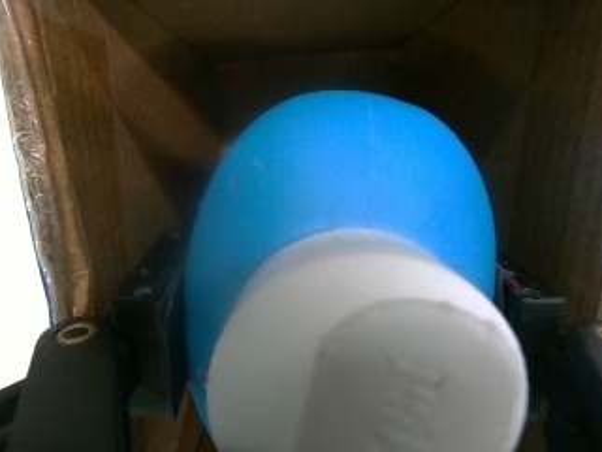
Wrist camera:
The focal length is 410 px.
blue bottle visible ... yes
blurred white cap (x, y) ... column 367, row 355
